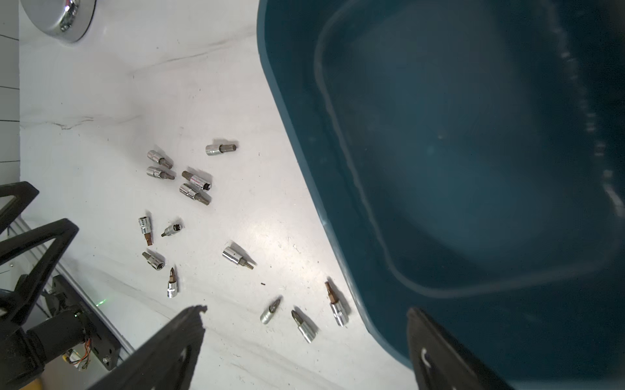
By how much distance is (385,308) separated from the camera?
6.04 inches

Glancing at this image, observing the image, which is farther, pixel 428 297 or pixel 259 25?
pixel 428 297

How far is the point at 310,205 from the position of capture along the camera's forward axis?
206 mm

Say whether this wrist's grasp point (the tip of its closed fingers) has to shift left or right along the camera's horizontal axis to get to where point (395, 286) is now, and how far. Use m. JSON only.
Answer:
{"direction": "right", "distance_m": 0.073}

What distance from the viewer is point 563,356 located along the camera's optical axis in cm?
11.4

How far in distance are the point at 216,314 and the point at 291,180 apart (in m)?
0.196

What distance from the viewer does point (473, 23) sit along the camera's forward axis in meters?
0.140

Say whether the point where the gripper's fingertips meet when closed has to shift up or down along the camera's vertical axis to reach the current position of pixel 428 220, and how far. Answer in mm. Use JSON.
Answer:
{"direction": "up", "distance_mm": 33}

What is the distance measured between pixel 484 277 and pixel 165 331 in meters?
0.199

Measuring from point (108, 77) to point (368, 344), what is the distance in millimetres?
427

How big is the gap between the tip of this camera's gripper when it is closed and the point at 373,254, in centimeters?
10.0

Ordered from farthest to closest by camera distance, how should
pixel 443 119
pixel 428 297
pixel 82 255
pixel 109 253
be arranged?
1. pixel 82 255
2. pixel 109 253
3. pixel 428 297
4. pixel 443 119

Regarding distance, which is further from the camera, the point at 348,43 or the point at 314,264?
the point at 314,264

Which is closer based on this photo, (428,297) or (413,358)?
(413,358)

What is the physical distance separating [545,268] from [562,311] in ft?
0.081

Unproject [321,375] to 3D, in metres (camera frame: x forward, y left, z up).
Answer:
(0.233, -0.016, -0.180)

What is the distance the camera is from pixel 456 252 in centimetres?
16.4

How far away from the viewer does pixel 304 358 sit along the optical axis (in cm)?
23.8

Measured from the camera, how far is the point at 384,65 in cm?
16.3

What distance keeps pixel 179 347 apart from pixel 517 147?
209 millimetres

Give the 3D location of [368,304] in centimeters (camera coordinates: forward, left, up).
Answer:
(14.2, -4.1, -6.6)

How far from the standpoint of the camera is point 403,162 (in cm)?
16.9

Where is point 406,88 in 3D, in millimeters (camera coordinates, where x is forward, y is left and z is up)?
(160, -74, 73)

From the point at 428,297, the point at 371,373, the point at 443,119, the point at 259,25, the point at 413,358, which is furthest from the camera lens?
the point at 371,373

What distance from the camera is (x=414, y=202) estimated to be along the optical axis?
0.170 metres

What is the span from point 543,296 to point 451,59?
0.160 m

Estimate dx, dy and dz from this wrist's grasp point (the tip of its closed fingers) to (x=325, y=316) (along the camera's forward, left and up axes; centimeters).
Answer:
(12.5, -1.9, -6.3)
